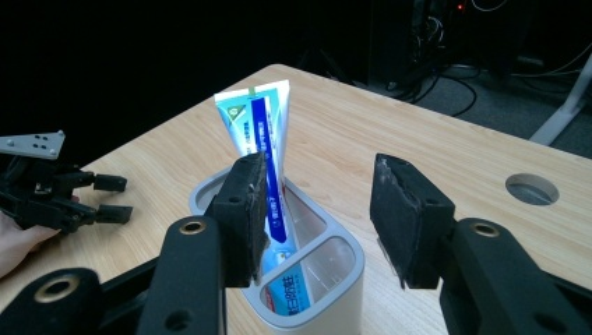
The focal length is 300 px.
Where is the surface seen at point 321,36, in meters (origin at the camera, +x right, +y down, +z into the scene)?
(0.135, -0.665, 1.545)

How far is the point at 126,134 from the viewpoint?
35.79 inches

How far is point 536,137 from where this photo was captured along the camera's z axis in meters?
1.231

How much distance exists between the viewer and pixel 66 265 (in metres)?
0.361

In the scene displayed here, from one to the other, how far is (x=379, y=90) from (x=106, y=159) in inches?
59.28

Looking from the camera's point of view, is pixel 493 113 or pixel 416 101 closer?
pixel 493 113

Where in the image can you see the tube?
[263,147]

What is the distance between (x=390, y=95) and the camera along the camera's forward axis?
165.5 cm

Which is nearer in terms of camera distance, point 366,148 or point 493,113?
point 366,148

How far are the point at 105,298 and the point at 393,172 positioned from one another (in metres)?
0.077

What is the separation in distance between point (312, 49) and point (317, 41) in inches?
2.05

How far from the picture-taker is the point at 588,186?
331mm

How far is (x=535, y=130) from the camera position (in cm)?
130.8

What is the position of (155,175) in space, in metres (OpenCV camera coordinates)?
(-0.214, 0.012, 0.464)

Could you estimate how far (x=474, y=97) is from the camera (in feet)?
5.084

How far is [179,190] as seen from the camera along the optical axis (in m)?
0.430

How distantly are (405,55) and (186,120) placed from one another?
130.8 centimetres
